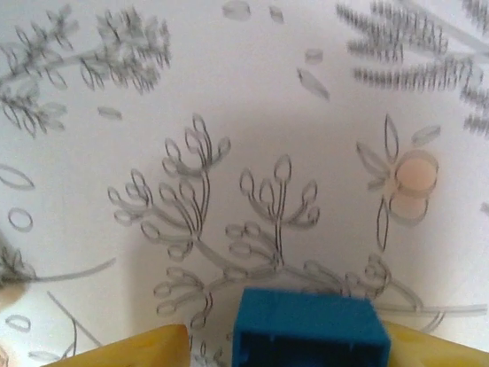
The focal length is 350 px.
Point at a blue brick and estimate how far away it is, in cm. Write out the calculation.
Location: (311, 354)
Opposite edges: (233, 356), (386, 364)
Span in pixels = √((386 − 233)² + (364 − 356)²) = 153 px
Physical span ≈ 3.3 cm
Depth = focal length × physical span ÷ span in pixels = 350 × 3.3 ÷ 153 = 7.5 cm
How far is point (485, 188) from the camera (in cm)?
8.5
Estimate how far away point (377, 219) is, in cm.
8.8
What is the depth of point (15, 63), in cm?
8.3
